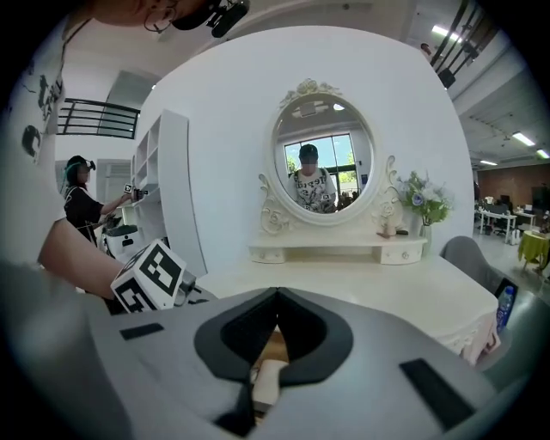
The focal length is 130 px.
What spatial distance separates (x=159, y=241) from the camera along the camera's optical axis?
0.139 metres

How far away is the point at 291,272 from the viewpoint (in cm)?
46.1

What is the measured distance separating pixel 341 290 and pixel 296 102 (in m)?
0.798

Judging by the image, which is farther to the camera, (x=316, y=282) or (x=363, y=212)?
(x=363, y=212)

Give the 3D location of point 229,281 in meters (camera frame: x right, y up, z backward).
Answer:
(-0.172, -0.220, -0.436)

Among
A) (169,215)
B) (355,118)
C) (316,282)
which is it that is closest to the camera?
(316,282)

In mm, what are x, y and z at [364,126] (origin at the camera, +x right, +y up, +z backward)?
(380, 410, -423)

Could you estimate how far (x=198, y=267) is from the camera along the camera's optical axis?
0.942m

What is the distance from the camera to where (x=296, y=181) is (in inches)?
23.58

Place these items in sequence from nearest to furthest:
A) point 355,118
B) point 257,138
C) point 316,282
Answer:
point 316,282 → point 355,118 → point 257,138

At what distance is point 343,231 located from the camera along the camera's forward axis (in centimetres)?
52.5

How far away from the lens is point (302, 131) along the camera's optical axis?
21.40 inches

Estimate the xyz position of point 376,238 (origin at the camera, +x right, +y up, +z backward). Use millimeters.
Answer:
(381, -65, -422)

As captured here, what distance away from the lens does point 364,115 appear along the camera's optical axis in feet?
1.310

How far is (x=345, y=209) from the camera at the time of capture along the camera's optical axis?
0.523 meters

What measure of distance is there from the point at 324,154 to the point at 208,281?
725mm

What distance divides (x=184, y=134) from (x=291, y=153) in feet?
3.132

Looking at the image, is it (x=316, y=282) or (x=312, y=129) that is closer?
(x=316, y=282)

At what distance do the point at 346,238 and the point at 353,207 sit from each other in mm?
137

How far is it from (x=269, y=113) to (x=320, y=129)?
28.9cm

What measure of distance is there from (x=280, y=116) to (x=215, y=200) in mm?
639

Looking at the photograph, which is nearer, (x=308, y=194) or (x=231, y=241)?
(x=308, y=194)

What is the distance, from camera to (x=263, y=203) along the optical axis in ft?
2.163
